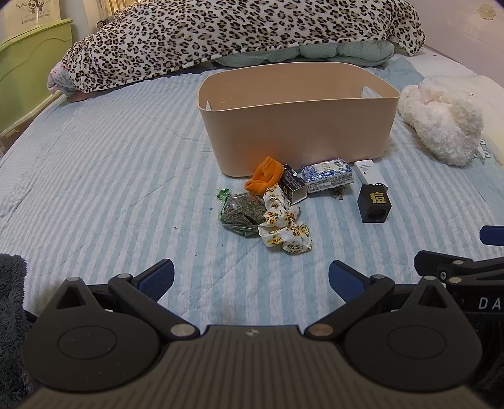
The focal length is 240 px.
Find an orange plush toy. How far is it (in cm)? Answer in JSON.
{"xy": [268, 172], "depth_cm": 28.6}
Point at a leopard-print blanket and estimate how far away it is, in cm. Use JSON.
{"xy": [151, 39], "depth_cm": 60.8}
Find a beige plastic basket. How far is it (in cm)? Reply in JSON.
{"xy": [300, 114], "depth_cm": 26.1}
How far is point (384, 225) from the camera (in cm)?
26.9
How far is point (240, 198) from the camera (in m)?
0.284
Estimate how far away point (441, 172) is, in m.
0.321
